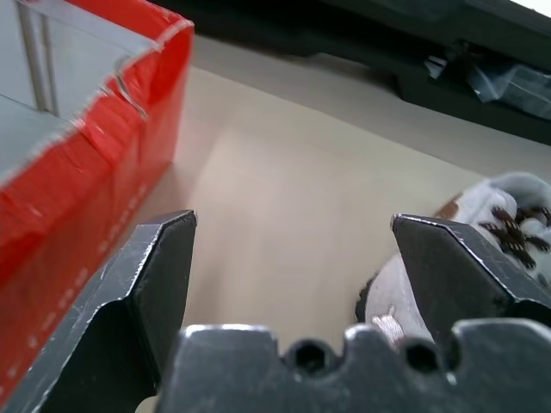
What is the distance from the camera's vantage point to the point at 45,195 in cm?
8.2

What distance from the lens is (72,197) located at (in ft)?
0.291

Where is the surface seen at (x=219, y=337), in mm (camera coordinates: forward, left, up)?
(52, 8, -20)

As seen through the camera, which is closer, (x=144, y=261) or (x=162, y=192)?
(x=144, y=261)

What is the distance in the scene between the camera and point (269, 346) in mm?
52

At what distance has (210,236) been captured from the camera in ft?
0.548

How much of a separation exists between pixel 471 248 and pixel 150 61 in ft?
0.385

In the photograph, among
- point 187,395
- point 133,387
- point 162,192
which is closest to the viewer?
point 187,395

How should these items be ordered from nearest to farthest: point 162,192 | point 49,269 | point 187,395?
1. point 187,395
2. point 49,269
3. point 162,192

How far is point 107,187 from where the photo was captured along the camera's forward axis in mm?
107

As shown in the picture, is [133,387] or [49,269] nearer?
[133,387]

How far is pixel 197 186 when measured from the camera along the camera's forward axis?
18.5 centimetres

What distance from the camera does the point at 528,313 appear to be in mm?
59

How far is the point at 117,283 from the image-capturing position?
0.061 m

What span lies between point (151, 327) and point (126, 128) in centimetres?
7.2

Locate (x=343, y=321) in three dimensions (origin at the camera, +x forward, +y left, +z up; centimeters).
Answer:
(15.7, -3.4, -5.4)

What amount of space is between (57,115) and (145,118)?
8.4 centimetres

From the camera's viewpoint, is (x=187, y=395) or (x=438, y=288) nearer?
(x=187, y=395)

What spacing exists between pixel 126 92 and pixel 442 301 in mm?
112

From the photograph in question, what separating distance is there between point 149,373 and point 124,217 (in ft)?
0.294

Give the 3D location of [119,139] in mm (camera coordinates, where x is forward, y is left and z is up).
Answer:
(108, 48, 21)

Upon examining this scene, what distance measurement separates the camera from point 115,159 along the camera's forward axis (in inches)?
4.14

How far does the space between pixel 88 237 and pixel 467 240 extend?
105 mm
